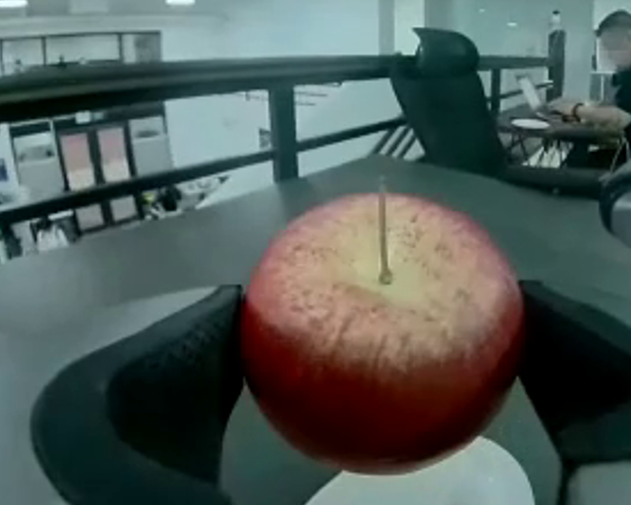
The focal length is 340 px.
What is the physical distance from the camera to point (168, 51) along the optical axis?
565.4 cm

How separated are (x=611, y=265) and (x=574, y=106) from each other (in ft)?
4.543

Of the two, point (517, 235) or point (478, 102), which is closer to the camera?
point (517, 235)

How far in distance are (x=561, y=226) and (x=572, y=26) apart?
473.2 cm

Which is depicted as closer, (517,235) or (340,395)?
(340,395)

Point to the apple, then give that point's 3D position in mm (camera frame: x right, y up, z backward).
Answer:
(382, 324), at (16, -18, -89)

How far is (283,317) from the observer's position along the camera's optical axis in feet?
0.322

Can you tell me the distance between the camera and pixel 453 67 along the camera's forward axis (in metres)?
0.950

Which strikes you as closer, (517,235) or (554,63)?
(517,235)

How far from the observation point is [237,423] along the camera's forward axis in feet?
1.028

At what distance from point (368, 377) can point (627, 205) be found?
116 millimetres

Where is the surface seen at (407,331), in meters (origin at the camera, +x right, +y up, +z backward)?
(0.022, -0.020, -0.087)

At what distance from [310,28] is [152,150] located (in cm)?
455.6

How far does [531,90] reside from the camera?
133.9 centimetres

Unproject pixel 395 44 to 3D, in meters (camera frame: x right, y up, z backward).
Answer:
(1.043, 2.753, -3.980)

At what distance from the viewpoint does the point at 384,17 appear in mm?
3626

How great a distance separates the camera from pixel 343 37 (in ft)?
13.628

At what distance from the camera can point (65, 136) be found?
19.232 feet
